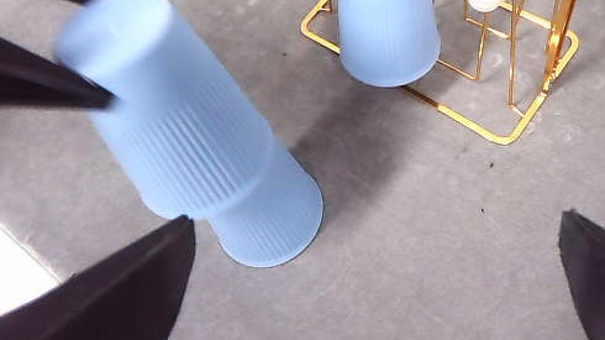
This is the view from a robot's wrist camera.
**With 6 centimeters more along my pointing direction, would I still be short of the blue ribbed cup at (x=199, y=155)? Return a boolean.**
True

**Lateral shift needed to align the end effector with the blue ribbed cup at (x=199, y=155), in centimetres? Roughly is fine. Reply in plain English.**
To be in line with the blue ribbed cup at (x=199, y=155), the fingertips should slide 9 centimeters left.

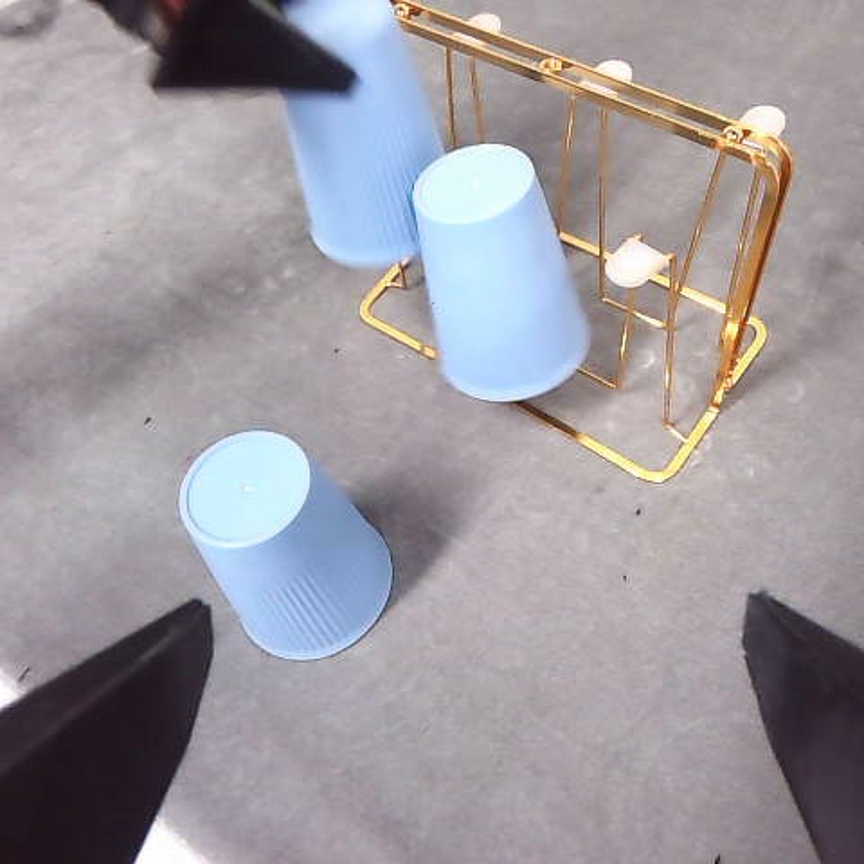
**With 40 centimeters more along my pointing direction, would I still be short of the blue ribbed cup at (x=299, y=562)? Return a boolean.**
False

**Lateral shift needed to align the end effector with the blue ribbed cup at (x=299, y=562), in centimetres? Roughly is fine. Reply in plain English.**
To be in line with the blue ribbed cup at (x=299, y=562), the fingertips should slide 8 centimeters left.

